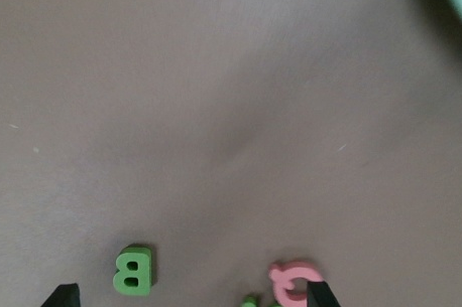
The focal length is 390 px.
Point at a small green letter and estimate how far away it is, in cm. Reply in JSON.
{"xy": [132, 278], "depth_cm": 26.6}
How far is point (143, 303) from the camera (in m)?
0.270
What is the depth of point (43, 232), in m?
0.261
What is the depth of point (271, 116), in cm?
24.1
